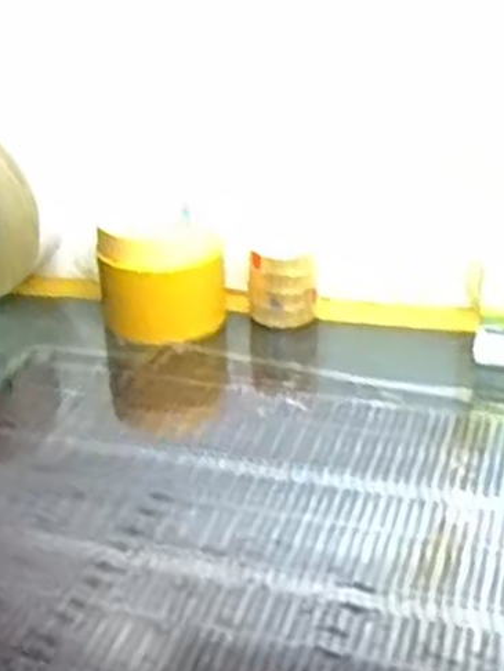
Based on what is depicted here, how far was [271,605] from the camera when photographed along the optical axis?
474 millimetres

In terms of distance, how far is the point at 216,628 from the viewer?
45.8cm

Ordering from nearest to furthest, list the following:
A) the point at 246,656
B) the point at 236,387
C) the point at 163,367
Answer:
the point at 246,656 < the point at 163,367 < the point at 236,387

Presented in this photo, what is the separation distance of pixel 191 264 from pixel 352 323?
12.9 centimetres

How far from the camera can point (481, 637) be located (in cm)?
46.0

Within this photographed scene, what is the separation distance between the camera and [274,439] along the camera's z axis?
781 millimetres

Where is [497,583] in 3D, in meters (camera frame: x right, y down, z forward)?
(0.114, 0.116, 0.494)

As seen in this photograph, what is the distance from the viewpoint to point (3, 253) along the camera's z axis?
2.489 feet

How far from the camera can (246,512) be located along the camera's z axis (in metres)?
0.537

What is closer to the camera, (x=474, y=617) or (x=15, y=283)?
(x=474, y=617)

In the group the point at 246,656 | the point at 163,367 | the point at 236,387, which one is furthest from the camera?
the point at 236,387

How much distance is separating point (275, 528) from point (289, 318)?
0.803ft

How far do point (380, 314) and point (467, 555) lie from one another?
11.94 inches

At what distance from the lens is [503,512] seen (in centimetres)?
54.6

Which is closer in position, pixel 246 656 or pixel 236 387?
pixel 246 656

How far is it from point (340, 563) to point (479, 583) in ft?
0.212

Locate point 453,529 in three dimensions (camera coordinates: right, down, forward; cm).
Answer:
(10.1, 9.8, 53.2)

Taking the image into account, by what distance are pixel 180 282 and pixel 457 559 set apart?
1.028ft

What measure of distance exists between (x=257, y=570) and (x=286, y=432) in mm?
288

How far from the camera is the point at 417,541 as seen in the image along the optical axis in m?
0.522

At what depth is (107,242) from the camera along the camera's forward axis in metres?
0.729

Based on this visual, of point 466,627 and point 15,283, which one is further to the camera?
point 15,283

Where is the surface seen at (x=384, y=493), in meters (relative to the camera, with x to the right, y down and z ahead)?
(0.070, 0.084, 0.558)
